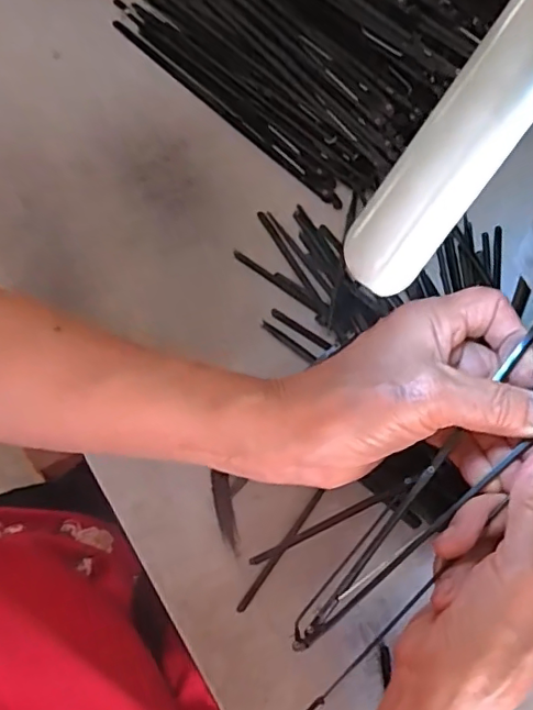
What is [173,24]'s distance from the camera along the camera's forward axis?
41.8 cm

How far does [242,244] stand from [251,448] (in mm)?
153

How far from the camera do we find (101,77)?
0.428m

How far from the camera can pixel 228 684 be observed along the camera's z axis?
29.4 cm

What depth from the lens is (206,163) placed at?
38.9 centimetres

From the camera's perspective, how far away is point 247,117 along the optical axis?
0.391 m

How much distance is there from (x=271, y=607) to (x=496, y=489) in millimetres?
131

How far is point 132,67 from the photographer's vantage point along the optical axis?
0.426m

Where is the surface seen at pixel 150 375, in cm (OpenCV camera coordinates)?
(-4.2, 1.2, 26.9)

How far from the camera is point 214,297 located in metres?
0.361

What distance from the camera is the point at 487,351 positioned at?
0.881ft

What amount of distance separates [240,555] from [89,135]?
0.871 ft

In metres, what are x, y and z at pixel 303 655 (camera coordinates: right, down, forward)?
(0.022, 0.151, 0.293)

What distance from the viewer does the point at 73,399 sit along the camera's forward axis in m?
0.278

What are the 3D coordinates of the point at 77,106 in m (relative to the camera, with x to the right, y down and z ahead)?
(-0.103, -0.145, 0.426)
